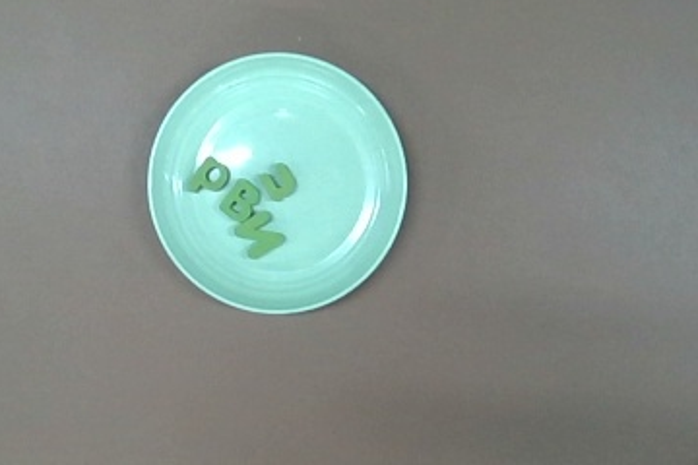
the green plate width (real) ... 20.0 cm
